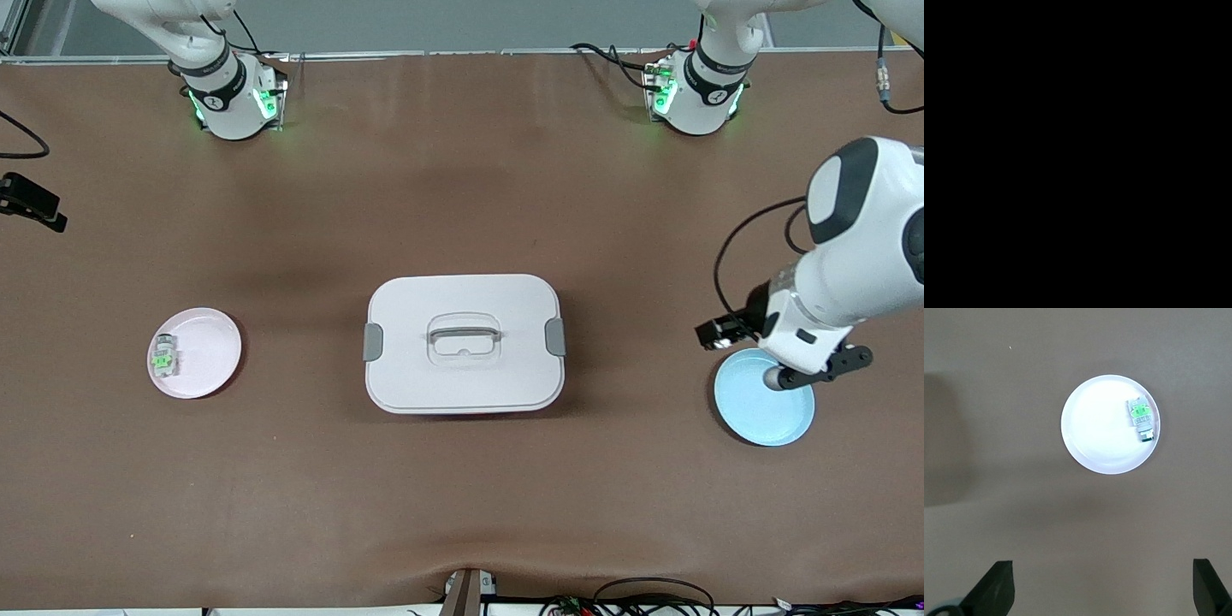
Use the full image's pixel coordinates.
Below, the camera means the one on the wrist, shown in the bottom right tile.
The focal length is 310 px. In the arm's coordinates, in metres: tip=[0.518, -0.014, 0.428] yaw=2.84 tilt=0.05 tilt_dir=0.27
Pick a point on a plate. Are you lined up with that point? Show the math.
Plate: at (1094, 433)
Spot straight below the gripper: (1124, 454)
Offset right in the image: about -0.057 m
Offset up in the image: about 0.039 m
Image right, in the arm's axes = (cos(yaw), sin(yaw)) = (cos(2.84), sin(2.84)) = (-0.955, 0.297)
Image up, in the arm's axes = (-sin(yaw), cos(yaw)) = (-0.297, -0.955)
Move = offset right * image right + offset up * image up = -0.057 * (-0.955, 0.297) + 0.039 * (-0.297, -0.955) = (0.043, -0.054) m
New position = tip + move = (0.518, -0.014) + (0.043, -0.054) = (0.561, -0.068) m
Distance to move = sqrt(0.043^2 + (-0.054)^2) = 0.069 m
Lined up (within 0.02 m)? 0.069 >= 0.02, so no
